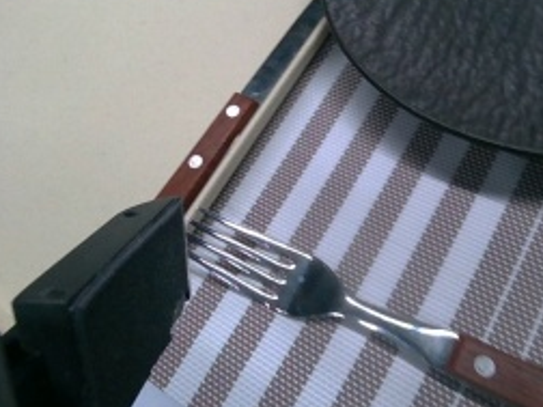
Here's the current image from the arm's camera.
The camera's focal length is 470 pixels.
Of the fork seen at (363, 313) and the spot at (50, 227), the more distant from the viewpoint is the spot at (50, 227).
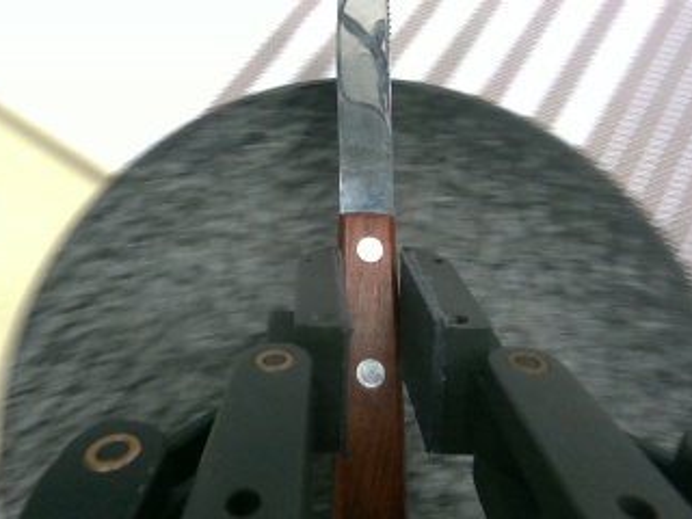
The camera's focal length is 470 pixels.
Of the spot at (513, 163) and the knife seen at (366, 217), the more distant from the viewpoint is the spot at (513, 163).
